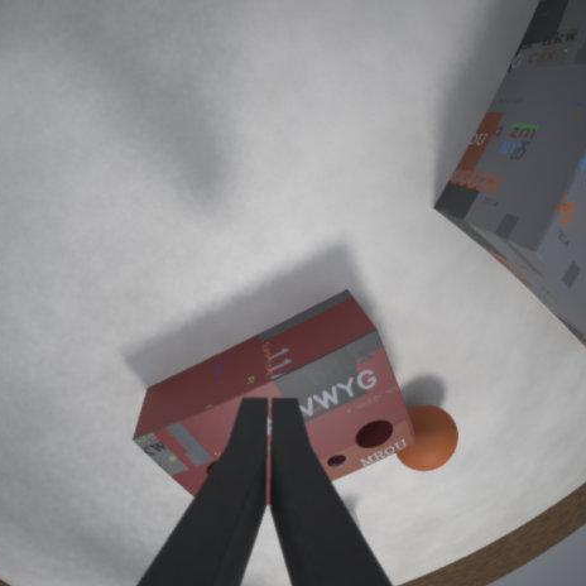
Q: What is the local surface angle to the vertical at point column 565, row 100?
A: approximately 0 degrees
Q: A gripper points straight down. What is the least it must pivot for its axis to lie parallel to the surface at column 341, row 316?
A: approximately 0 degrees
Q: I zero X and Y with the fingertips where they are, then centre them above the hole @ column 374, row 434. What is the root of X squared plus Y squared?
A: approximately 8 cm
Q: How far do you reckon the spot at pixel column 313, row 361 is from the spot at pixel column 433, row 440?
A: approximately 10 cm
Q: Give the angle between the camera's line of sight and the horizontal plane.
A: approximately 65 degrees
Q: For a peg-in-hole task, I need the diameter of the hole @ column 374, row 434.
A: approximately 2 cm
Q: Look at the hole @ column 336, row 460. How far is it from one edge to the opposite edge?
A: approximately 1 cm
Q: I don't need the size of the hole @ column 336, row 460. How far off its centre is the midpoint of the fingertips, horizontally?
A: approximately 8 cm
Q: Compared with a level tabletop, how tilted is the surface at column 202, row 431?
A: approximately 0 degrees
